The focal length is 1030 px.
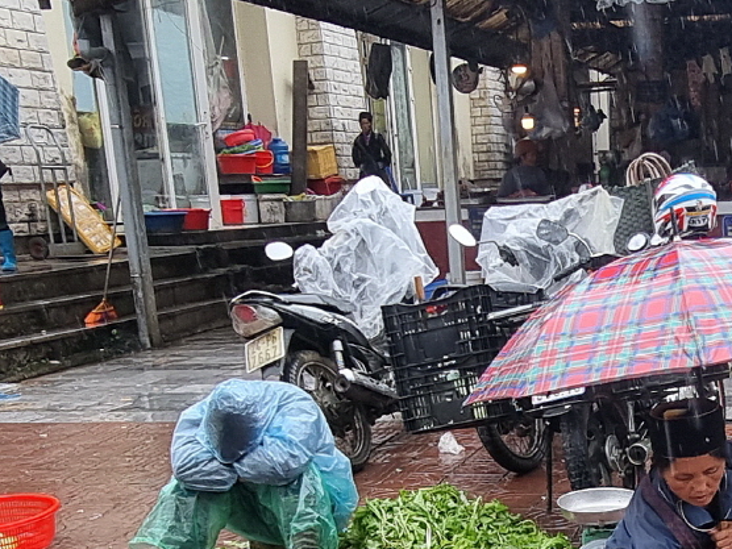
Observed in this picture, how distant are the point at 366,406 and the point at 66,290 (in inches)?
231

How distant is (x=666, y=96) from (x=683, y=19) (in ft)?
3.89

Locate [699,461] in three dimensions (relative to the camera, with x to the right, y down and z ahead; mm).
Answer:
(923, 517, 2754)

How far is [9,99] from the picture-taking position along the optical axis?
924cm

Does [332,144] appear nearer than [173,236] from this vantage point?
No

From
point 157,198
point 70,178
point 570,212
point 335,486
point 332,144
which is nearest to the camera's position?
point 335,486

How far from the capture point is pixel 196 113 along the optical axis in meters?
15.8

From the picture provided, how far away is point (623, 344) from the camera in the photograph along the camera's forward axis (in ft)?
9.03

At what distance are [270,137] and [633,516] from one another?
14432mm

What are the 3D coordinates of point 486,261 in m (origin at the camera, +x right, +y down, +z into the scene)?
(0.81, -0.08, 6.87)

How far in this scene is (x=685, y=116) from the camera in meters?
11.9

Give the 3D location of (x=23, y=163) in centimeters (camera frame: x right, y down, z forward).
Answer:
(-384, -123, 1226)

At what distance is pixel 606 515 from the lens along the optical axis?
4.28m

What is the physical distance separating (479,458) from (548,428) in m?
1.20

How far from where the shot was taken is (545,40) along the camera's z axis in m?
11.4

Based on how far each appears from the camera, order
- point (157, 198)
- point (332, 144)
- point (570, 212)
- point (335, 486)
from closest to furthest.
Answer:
point (335, 486), point (570, 212), point (157, 198), point (332, 144)

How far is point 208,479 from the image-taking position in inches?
169

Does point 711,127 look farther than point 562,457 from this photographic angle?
Yes

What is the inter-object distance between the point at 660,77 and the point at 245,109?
22.8ft

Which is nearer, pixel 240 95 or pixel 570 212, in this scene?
pixel 570 212

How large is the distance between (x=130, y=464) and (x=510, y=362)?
4321 millimetres

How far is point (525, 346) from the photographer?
3.06 meters

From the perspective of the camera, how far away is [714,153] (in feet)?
46.9
